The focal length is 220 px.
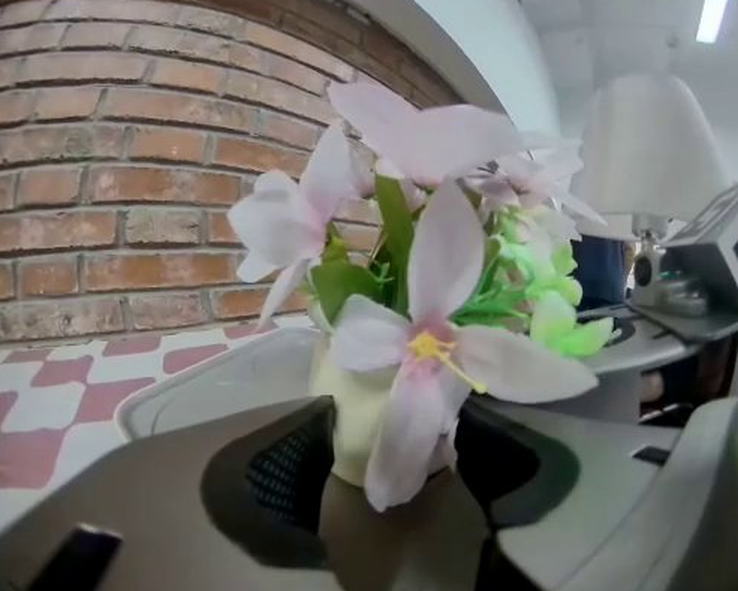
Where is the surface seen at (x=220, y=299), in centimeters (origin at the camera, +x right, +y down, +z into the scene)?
(-22.7, 0.8, 31.4)

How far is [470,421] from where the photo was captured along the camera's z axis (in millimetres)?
71

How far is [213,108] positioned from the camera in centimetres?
23.2

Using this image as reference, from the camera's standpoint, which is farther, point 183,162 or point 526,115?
point 526,115

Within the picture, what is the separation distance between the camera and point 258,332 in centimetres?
32.0

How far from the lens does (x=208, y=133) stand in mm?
242

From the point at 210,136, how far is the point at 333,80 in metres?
0.257

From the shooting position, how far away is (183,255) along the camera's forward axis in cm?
26.6

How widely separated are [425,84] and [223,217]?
24.36 inches

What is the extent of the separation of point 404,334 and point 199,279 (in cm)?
33.4

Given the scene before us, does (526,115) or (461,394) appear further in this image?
(526,115)

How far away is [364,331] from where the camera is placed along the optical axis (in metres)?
0.084

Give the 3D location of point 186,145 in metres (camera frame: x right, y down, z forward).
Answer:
(-0.254, -0.203, 0.228)

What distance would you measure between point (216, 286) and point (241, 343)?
9.9 cm

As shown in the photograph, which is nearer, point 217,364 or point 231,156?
point 217,364

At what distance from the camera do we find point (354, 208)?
1.419 feet

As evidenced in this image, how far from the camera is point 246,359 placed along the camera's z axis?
20.3 centimetres
